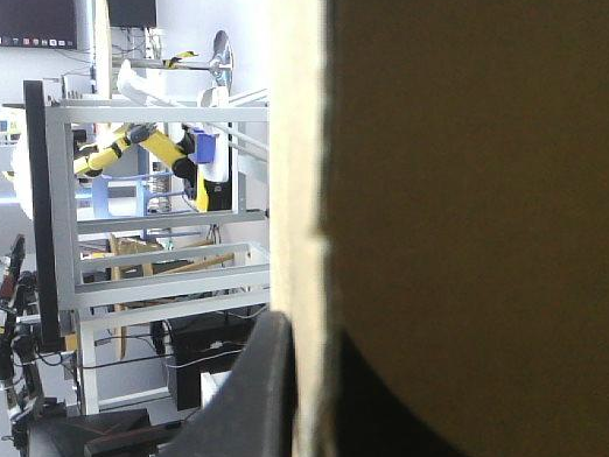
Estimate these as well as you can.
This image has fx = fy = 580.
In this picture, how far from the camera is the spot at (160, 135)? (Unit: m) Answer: The camera is 3.0 m from the spot at (160, 135).
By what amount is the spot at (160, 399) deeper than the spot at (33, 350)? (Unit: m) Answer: It's 1.3 m farther away.
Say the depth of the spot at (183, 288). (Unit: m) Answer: 1.6 m or so.
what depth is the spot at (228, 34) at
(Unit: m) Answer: 3.2 m.
